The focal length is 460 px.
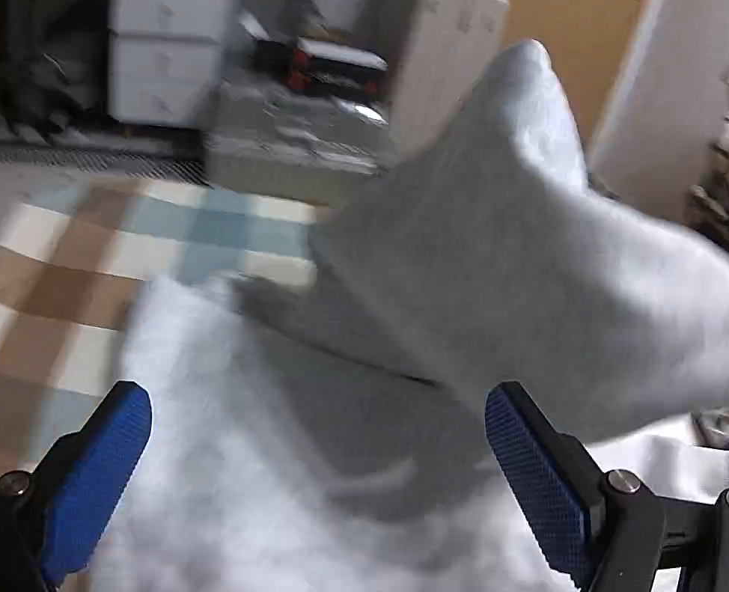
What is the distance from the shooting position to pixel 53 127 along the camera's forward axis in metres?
1.133

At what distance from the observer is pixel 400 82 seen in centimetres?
121.3

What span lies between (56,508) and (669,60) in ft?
7.276

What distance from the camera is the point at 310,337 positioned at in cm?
29.3

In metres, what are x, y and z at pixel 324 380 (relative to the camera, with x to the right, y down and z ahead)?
(-0.024, 0.052, 0.282)

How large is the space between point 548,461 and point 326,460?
185 millimetres

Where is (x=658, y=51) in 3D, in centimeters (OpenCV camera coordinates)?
(133.2, -102.5, 153.3)

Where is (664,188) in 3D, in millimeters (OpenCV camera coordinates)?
(1204, -397, 1534)

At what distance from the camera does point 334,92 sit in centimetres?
104.7

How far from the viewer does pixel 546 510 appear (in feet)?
0.268

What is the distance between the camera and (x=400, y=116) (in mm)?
1283

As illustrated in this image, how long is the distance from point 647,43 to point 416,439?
2181mm

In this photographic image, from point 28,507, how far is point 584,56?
7.100ft

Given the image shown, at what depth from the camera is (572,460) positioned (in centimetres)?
8.3

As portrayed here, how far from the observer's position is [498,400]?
0.370 feet

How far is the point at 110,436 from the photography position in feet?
0.278
